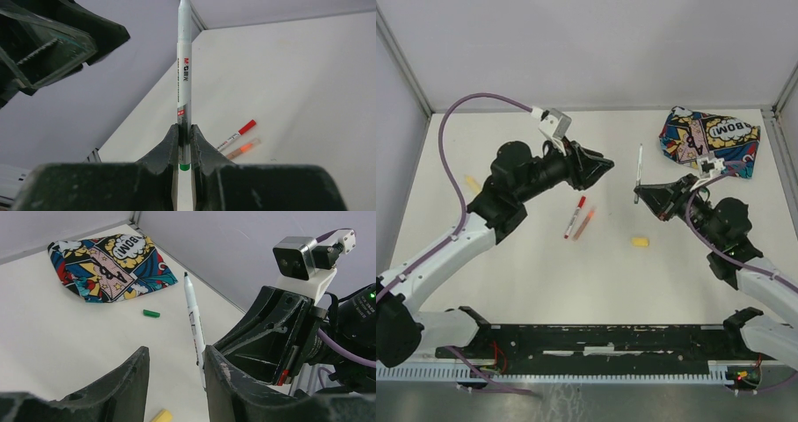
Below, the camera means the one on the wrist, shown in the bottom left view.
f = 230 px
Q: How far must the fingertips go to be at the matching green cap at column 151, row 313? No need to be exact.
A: 430 millimetres.
